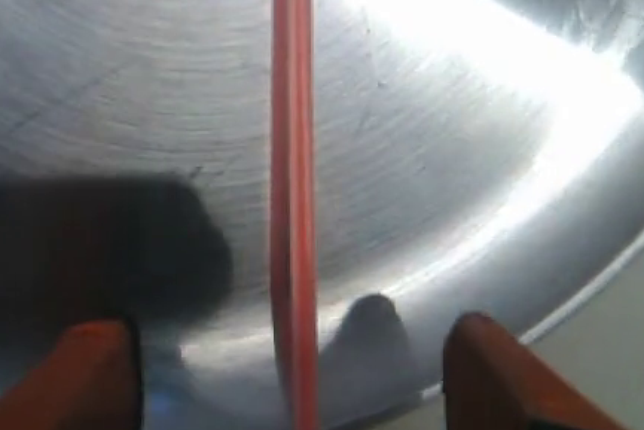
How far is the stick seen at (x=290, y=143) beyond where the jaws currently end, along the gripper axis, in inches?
1.5in.

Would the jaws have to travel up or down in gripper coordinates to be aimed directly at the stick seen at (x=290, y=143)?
Up.

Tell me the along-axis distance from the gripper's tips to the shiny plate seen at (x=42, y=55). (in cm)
3.2cm.

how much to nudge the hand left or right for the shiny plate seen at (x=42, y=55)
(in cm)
Left: 4.7cm.

